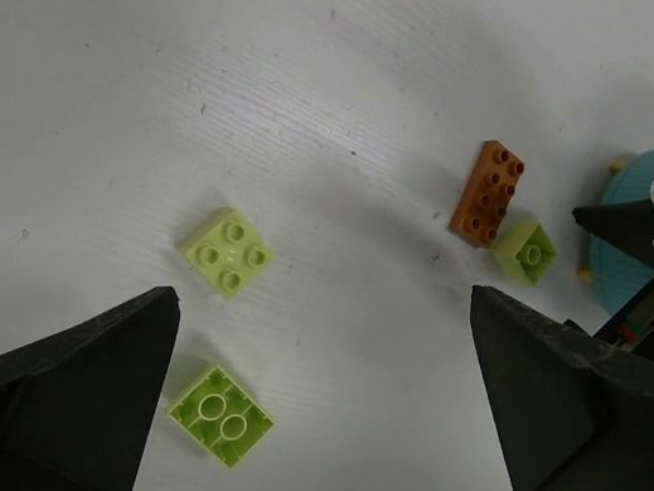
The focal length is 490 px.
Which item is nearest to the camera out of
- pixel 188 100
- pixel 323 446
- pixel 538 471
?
pixel 538 471

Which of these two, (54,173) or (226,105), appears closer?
(54,173)

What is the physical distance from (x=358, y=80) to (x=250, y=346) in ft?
0.510

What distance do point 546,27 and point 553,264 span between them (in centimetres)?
16.8

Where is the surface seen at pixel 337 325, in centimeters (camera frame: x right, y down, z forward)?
(0.6, 4.6, 28.4)

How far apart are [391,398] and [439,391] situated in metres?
0.039

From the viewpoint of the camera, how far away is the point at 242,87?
24.2cm

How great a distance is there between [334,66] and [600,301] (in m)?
0.277

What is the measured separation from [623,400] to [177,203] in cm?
20.5

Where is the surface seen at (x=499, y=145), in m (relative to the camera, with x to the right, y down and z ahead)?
(0.111, -0.064, 0.313)

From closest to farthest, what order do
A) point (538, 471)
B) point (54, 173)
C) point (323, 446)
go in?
1. point (538, 471)
2. point (54, 173)
3. point (323, 446)

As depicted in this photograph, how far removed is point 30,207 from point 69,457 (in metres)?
0.148

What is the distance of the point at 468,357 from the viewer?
0.336 meters

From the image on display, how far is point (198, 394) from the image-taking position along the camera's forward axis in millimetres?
232

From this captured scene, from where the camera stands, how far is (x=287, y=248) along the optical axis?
0.264 meters

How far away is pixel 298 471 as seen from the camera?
0.285m

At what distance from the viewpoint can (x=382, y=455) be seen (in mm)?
312

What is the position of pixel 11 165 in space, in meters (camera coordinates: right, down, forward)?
(-0.129, -0.032, 0.203)

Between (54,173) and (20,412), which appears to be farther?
(54,173)

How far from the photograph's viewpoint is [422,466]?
32.9 cm

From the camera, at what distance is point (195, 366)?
9.82 inches

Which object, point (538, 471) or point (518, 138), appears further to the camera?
point (518, 138)

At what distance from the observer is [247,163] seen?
0.248 metres
